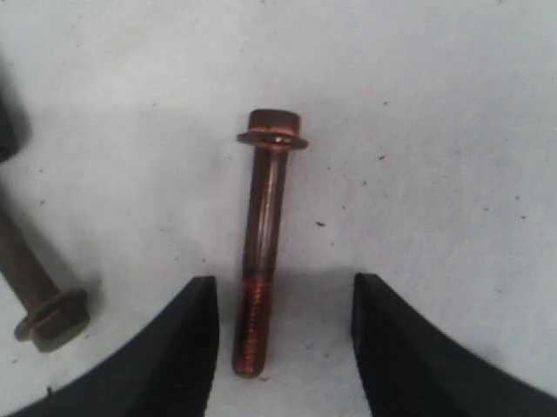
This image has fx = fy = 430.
Point (185, 219) — depth in centimetres? Write numbers in words. -> Fourteen centimetres
Between point (204, 402) and point (309, 76), which is nearer the lens? -> Point (204, 402)
How far apart, point to point, are the bolt @ (265, 244) and the table @ (435, 130) in centimetres? Write numbers in words. -> Six centimetres
